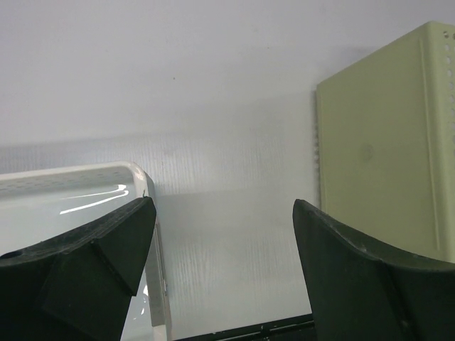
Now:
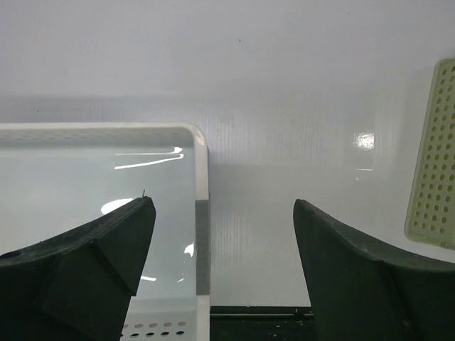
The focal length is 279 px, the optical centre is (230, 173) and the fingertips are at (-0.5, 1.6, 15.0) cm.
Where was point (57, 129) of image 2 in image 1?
out of view
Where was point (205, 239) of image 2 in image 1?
[155, 268]
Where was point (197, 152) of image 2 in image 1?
[137, 187]
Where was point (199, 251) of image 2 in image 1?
[150, 283]
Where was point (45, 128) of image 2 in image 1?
out of view
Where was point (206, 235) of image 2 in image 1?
[154, 265]
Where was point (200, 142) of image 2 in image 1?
[140, 177]
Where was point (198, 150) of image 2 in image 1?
[138, 185]
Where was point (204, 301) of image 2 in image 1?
[161, 332]
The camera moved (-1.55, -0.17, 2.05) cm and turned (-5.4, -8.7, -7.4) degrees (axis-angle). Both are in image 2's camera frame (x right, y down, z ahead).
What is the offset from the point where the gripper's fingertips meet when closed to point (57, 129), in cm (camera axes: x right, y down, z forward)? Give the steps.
Match in image 1: out of view, so can't triangulate
Estimated depth ≈ 24.1 cm
Right of the camera ≈ -15.2 cm
Down from the camera ≈ -3.8 cm
Offset = (right, down, depth) - fingertips = (-15.2, -3.8, 24.1) - (-0.5, 1.6, 15.0) = (-14.7, -5.4, 9.1) cm
Between the fingers? no
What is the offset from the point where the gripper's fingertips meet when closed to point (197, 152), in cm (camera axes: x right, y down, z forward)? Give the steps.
Match in image 1: (137, 187)
Lens distortion: small
With the camera's turn undone = (137, 187) rotated by (5.4, 8.7, 7.4) degrees = (183, 152)
Shift in x = 183 - 197 = -14 px
Pixels from centre = 183 - 230 = -47 px
Depth = (focal length · move right - pixels from centre · move ahead) / shift = (279 · (-1.55) - (-47) · 2.05) / (-14) = (-432.45 - (-96.35)) / (-14) = -336.1 / (-14) = 24.0 cm
Right of the camera = (x - centre x) · depth / focal length = (197 - 230) · 24.0 / 279 = -2.8 cm
Down from the camera = (y - centre y) · depth / focal length = (152 - 173) · 24.0 / 279 = -1.8 cm
Offset = (right, down, depth) - fingertips = (-2.8, -1.8, 24.0) - (-0.5, 1.6, 15.0) = (-2.3, -3.4, 9.0) cm
Between the fingers? no
